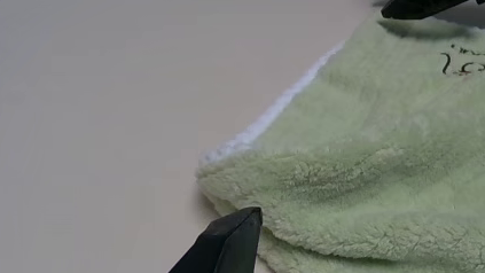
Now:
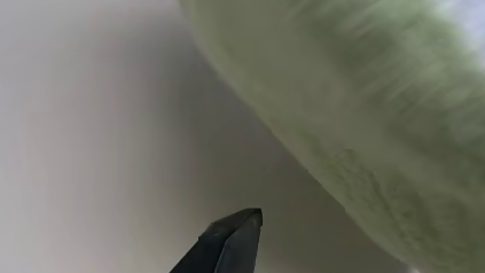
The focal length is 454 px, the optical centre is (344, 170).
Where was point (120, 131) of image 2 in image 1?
[165, 117]
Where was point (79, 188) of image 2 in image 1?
[130, 167]
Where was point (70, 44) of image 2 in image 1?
[120, 41]
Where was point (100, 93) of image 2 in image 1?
[146, 84]
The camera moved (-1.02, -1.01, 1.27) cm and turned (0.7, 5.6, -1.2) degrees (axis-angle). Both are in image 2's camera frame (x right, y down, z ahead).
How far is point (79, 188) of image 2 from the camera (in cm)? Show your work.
Same point in image 1: (130, 167)
Lens distortion: small
Without the rotation = (130, 167) rotated by (-0.7, -5.6, 1.2) degrees = (73, 167)
Parallax in y = 167 - 188 = -21 px
Pixels from centre = 167 - 170 = -3 px
Depth = (focal length · move down - pixels from centre · move ahead) / parallax = (454 · (-1.01) - (-3) · 1.27) / (-21) = (-458.54 - (-3.81)) / (-21) = -454.73 / (-21) = 21.7 cm
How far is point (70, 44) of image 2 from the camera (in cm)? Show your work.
Same point in image 1: (120, 41)
Lens distortion: small
Without the rotation = (120, 41) rotated by (-0.7, -5.6, 1.2) degrees = (66, 35)
Parallax in y = 35 - 44 = -9 px, too small to triangulate
Depth by eye ≈ 30.1 cm
